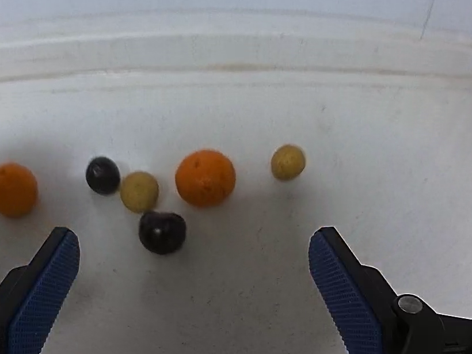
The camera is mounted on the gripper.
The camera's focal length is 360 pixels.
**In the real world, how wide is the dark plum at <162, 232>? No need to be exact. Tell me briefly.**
The breadth of the dark plum at <162, 232> is about 0.03 m.

